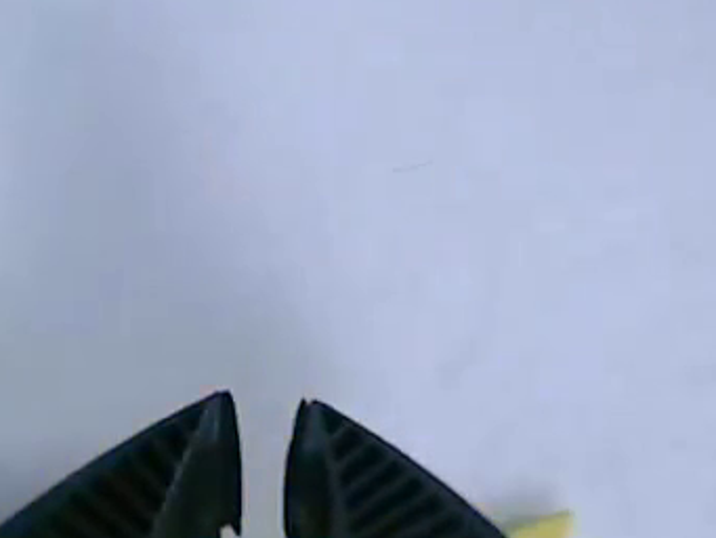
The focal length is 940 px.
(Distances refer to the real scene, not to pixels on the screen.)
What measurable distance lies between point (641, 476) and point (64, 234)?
0.401 ft

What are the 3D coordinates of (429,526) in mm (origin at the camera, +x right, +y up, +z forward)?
(8, -28, 104)

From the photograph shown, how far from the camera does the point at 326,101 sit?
0.683 ft

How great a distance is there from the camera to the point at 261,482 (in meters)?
0.177

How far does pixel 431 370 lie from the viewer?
0.184 meters

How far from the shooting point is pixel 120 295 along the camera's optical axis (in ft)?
0.616

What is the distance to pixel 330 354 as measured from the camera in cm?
18.5

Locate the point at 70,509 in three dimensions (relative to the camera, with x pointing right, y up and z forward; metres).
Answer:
(-0.031, -0.026, 0.102)

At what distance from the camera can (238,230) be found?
19.4cm

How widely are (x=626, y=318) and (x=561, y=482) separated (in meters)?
0.035

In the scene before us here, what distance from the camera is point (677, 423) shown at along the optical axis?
182 mm

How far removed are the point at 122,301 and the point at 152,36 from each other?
65 mm

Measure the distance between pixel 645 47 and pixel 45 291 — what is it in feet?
0.457

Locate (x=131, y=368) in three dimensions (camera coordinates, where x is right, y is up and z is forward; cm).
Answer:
(-4.4, -2.0, 18.3)

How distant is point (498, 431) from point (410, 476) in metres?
0.070

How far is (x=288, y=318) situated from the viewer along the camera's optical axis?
187 mm

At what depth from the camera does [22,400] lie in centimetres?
18.0

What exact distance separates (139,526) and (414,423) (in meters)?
0.086
